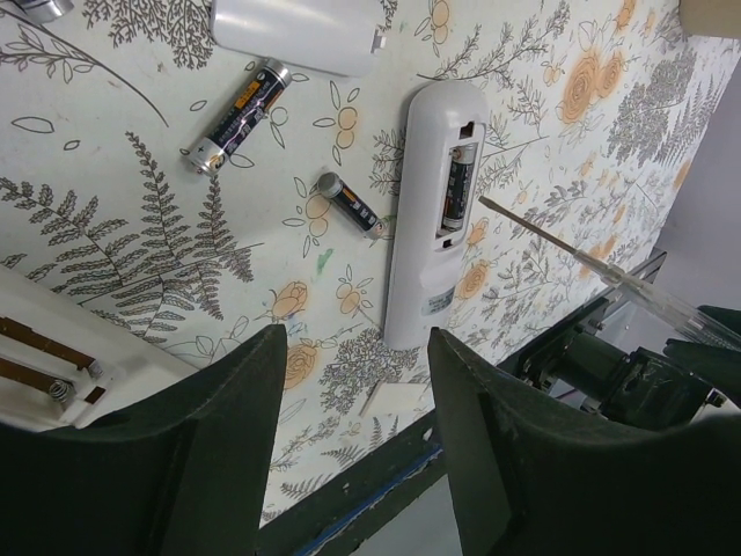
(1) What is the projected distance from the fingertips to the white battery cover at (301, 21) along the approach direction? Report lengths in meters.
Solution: 0.073 m
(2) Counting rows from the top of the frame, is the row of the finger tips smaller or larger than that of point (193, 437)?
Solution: smaller
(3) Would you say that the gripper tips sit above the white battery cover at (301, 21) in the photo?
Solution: no
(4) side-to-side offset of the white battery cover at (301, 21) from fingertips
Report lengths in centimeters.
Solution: 1.8 cm left
